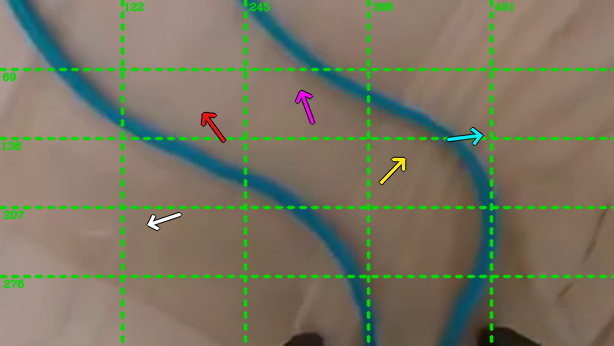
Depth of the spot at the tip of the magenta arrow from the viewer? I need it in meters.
0.093 m.
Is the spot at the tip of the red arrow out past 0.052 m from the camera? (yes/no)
Yes
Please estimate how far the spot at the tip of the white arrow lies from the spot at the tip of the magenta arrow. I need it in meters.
Approximately 0.030 m.
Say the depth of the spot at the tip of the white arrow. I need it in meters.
That's 0.098 m.
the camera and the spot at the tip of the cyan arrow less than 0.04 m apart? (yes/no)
No
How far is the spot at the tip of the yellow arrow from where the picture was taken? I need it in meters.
It's about 0.093 m away.
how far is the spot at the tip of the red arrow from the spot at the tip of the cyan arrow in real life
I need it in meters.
0.039 m or so.
